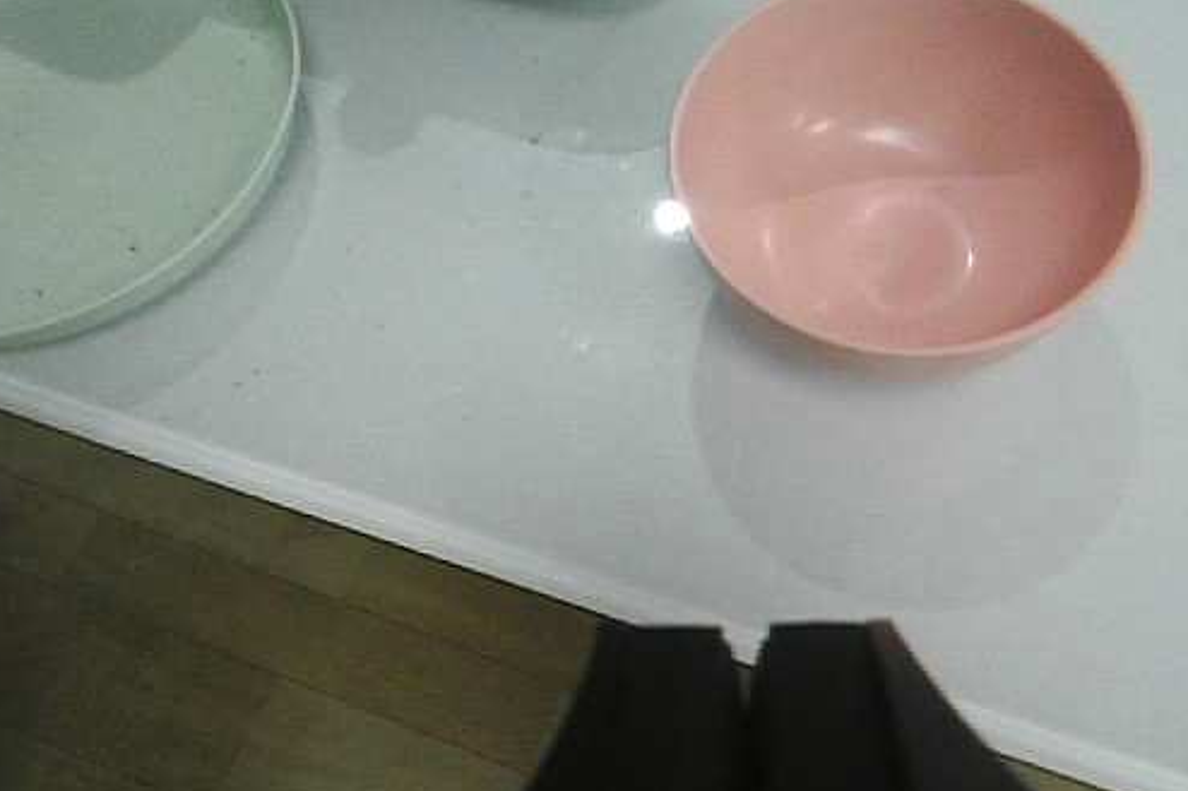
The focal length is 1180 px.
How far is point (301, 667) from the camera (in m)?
1.112
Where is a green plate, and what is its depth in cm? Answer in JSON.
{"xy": [131, 42], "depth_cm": 42.3}
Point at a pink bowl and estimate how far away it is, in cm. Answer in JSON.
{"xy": [910, 155], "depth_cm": 39.5}
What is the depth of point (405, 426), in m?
0.363
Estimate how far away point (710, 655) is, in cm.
10.2
